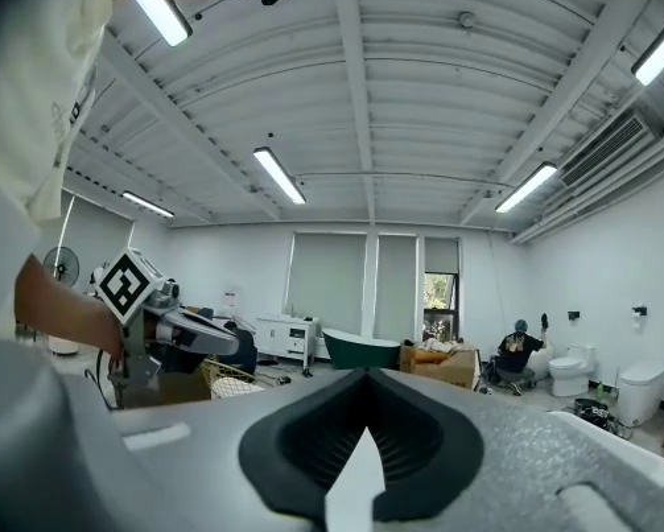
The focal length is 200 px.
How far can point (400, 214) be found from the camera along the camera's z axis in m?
3.335

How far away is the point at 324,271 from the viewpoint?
3.794 metres

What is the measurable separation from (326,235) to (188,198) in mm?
2967

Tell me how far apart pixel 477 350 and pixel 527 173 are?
2297 mm

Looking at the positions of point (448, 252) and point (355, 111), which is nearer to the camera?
point (355, 111)

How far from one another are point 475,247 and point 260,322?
4.070 m

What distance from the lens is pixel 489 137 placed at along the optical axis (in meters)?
1.447

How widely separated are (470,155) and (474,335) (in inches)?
111.52

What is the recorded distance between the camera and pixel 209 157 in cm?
215.0

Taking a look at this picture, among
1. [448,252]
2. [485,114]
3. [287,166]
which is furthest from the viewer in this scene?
[448,252]

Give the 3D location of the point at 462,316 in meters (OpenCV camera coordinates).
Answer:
(2.222, 0.862, 2.906)

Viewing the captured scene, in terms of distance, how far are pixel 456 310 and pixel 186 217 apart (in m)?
6.295

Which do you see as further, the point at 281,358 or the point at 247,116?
the point at 281,358

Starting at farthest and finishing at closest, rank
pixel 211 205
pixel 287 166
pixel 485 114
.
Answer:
pixel 211 205 → pixel 287 166 → pixel 485 114

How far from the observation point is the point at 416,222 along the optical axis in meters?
3.242

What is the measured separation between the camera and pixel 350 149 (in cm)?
211.8

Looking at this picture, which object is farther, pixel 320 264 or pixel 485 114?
pixel 320 264

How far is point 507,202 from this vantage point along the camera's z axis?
1892 mm

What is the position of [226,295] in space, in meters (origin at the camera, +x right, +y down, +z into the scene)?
(-2.216, 0.581, 4.034)

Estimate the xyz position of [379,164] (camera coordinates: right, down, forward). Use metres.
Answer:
(0.552, -1.266, 2.285)

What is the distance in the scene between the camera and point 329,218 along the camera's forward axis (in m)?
3.673

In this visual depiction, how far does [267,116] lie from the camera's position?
176.3 centimetres

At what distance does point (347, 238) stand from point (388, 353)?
7.256ft
